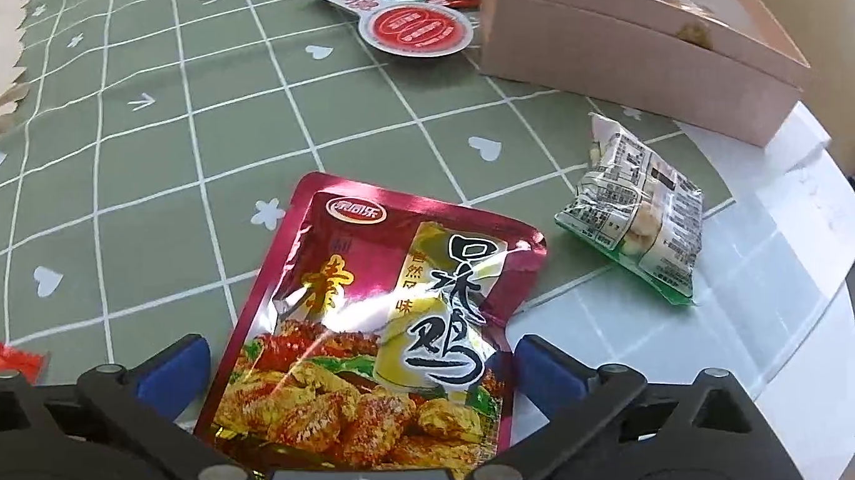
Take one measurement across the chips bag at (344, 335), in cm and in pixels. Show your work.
Real size ≈ 8.0 cm
Opposite edges: (242, 311), (511, 374)
Apparent size = √((511 - 242)² + (374 - 311)²) = 276 px
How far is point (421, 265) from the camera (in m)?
0.14
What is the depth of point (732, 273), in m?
0.17
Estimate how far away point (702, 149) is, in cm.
20.8
